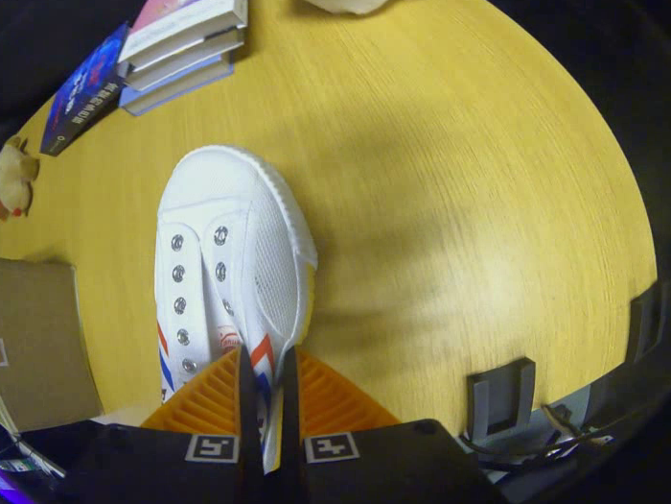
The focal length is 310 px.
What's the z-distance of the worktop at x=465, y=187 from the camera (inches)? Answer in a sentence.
The distance between the lens and the worktop at x=465, y=187 is 9 in.
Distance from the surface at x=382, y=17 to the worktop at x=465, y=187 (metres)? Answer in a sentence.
The vector from the worktop at x=465, y=187 to the surface at x=382, y=17 has a length of 0.24 m.
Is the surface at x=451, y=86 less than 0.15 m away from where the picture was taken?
no
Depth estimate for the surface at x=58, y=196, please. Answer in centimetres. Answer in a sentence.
The depth of the surface at x=58, y=196 is 36 cm.
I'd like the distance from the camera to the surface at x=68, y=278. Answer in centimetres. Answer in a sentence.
The depth of the surface at x=68, y=278 is 32 cm.
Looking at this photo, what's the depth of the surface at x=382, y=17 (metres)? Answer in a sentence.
The camera is separated from the surface at x=382, y=17 by 0.25 m.
